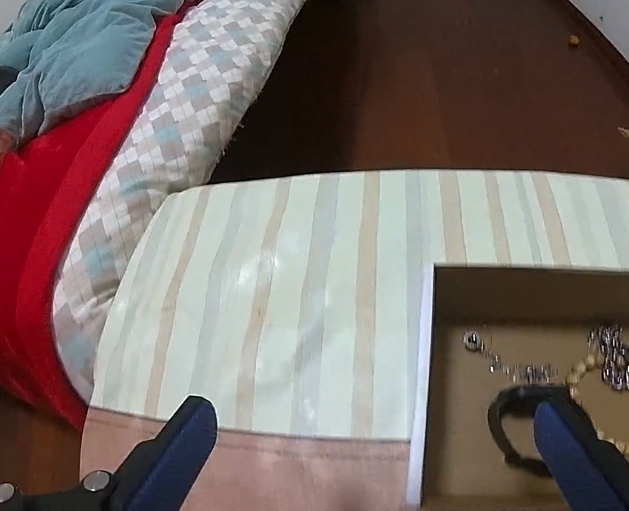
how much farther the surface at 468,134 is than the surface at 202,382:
0.686 m.
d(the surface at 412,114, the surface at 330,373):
0.964 m.
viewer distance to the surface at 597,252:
0.237 m.
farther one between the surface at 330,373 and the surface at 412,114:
The surface at 412,114.
